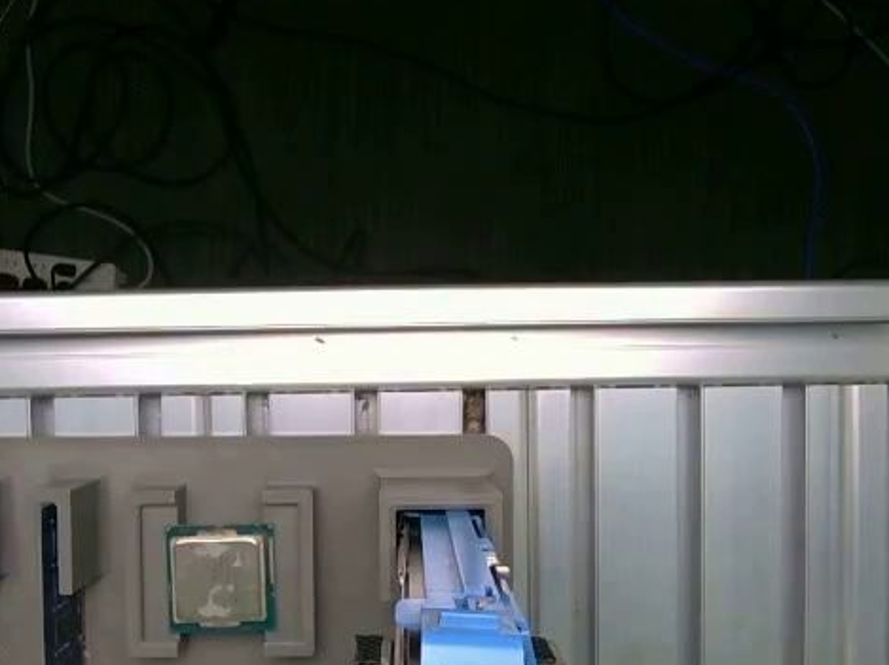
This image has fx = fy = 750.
### If this photo were printed on thin paper and viewed from the printed side, on which side would the square processor chip at [220, 578] be: right or left?
A. right B. left
B.

### Which way could the disk slide in the image and risk hitting the square processor chip at [220, 578], left or right?
A. left B. right
A.

